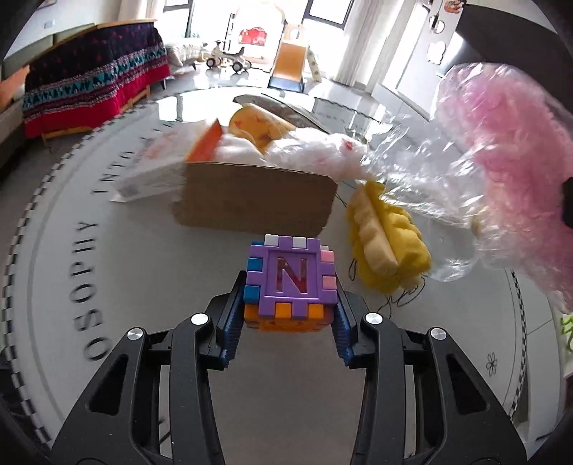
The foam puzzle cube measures 4 cm across.
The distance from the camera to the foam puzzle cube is 9 cm.
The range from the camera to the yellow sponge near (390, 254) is 15 cm.
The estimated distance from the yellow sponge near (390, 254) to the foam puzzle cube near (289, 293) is 9 cm.
